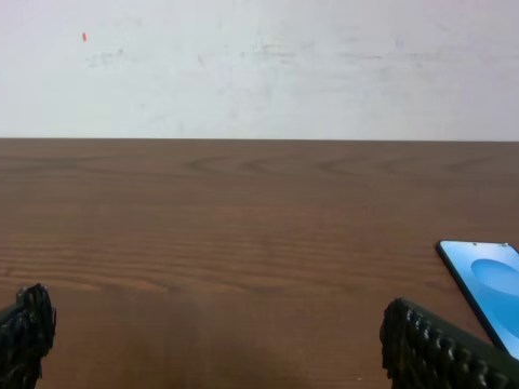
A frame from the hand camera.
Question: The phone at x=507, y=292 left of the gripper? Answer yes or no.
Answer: no

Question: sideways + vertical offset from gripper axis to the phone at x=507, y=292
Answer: 258 millimeters to the right, 141 millimeters down

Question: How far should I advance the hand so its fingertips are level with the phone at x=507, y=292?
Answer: ~169 millimeters

